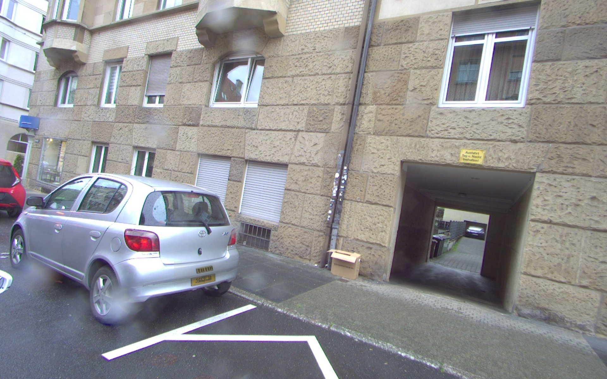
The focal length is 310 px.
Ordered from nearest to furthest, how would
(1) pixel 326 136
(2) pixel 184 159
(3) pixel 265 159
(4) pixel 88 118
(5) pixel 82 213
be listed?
(5) pixel 82 213, (1) pixel 326 136, (3) pixel 265 159, (2) pixel 184 159, (4) pixel 88 118

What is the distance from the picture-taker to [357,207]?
6.56 metres

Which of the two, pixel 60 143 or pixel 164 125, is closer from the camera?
pixel 164 125

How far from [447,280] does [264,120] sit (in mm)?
7490

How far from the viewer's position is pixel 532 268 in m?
4.99

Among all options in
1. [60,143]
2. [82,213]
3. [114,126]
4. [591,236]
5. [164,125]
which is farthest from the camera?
[60,143]

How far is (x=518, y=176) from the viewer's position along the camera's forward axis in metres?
5.76

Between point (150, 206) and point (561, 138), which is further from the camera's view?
point (561, 138)

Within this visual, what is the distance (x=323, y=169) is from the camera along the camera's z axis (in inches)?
278

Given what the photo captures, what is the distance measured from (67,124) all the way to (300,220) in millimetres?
12572

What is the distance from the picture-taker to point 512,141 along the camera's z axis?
5.27 metres

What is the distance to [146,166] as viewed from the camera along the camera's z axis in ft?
35.3

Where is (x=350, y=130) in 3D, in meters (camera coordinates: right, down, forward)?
(0.98, -1.42, 6.78)

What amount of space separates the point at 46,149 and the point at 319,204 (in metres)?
15.1

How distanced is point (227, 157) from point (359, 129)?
392 cm

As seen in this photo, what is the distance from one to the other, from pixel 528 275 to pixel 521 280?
13 centimetres

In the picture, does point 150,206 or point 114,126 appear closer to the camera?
point 150,206

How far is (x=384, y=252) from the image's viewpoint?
6.19 m

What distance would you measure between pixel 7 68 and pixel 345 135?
33.2m

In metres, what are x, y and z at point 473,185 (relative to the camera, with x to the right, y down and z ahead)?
(4.33, -0.31, 7.99)

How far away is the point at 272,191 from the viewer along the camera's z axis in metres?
7.88

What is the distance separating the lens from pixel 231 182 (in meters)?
8.46

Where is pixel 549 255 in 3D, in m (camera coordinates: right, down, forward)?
(3.86, 0.87, 4.91)
